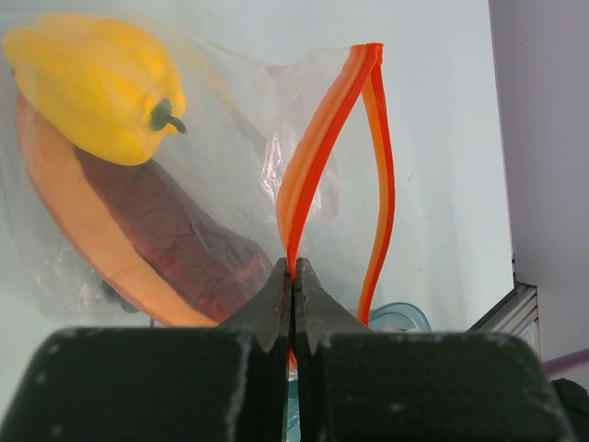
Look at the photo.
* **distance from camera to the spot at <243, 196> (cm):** 34.9
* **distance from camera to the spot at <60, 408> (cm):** 3.1
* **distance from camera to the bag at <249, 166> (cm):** 35.3
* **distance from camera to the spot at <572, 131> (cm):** 59.1
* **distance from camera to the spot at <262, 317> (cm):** 8.7
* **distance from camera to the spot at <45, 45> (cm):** 20.6
